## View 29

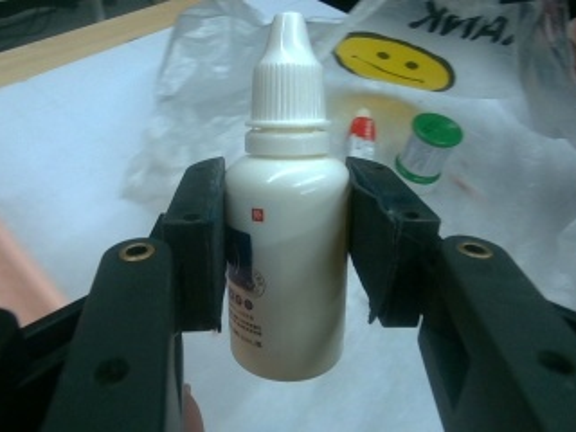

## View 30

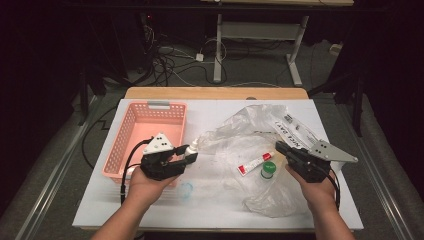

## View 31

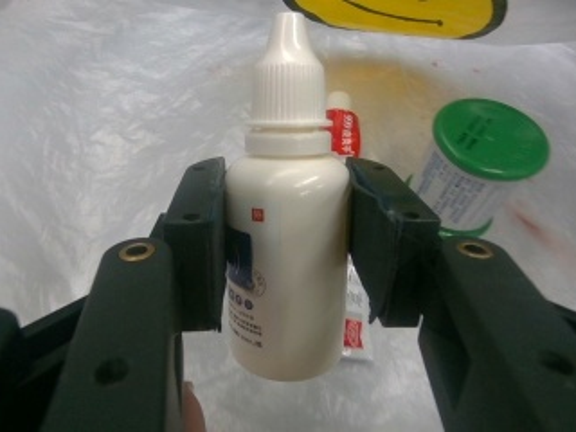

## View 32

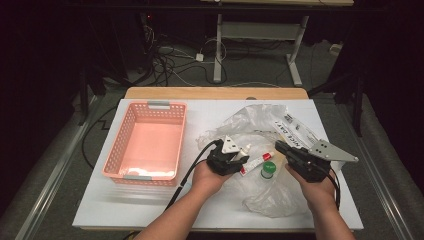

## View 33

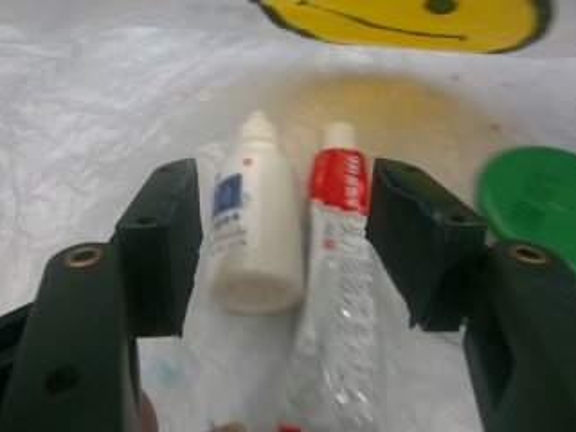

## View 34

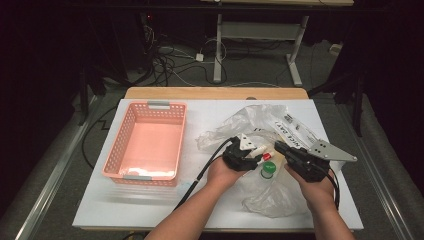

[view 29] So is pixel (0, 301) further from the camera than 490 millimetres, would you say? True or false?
false
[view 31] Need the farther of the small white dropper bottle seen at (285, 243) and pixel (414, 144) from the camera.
pixel (414, 144)
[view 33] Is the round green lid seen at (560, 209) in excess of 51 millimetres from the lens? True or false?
true
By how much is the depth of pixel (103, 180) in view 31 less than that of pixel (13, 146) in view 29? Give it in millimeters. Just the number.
122
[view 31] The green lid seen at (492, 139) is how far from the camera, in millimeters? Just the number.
141
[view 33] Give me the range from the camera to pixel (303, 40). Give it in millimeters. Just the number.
227
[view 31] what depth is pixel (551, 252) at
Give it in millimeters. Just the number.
179
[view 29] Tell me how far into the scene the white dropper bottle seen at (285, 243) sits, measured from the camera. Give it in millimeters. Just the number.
81
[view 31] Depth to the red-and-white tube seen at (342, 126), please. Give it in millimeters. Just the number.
191
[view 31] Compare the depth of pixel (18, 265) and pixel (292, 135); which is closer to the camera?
pixel (292, 135)
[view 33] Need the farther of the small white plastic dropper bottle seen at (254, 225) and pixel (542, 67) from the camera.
pixel (542, 67)
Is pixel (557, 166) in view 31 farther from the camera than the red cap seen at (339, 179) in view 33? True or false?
true
